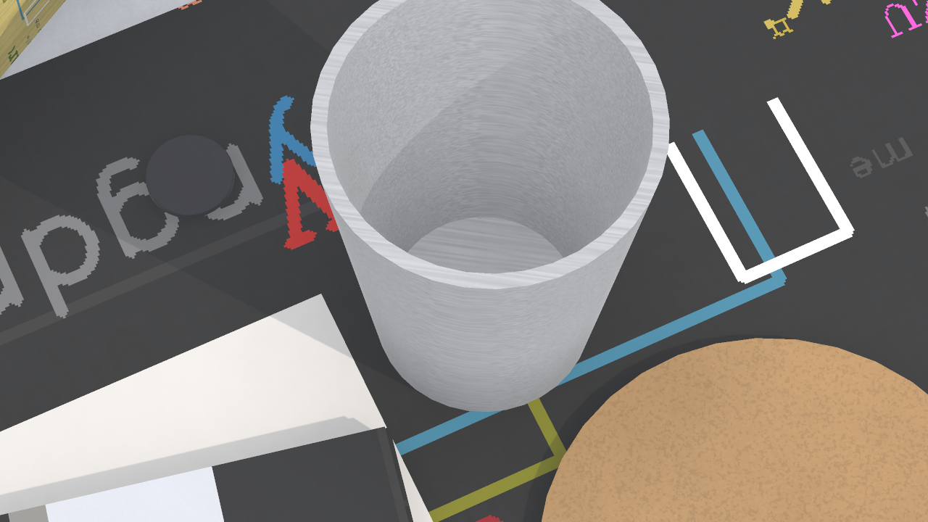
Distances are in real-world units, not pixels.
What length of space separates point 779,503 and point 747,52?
4.19 inches

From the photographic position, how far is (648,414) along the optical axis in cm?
57.3

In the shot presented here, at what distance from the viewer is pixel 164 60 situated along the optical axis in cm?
61.0

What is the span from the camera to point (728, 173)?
1.969 ft

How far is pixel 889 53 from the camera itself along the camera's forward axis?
2.008 feet

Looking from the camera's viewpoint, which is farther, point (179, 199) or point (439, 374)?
point (179, 199)

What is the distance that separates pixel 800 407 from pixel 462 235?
80 millimetres

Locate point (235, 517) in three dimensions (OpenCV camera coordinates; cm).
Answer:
(-4.6, 5.2, 55.8)

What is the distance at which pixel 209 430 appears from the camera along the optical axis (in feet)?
1.889

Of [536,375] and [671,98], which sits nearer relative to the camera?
[536,375]

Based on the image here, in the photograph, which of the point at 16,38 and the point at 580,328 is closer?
the point at 580,328

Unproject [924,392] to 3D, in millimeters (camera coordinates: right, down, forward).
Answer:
(96, 27, 576)

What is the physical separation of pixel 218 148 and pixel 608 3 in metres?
0.093

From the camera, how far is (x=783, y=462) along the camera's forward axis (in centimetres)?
56.9

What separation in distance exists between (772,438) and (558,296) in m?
0.086

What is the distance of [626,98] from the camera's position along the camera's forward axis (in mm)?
520

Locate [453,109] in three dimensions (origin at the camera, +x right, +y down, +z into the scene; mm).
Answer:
(-2, -30, 553)

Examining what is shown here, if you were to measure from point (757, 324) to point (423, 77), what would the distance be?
98 millimetres

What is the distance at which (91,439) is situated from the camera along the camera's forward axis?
57.5cm

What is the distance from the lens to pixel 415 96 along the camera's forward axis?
1.781 ft

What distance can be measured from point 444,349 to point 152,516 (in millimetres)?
72
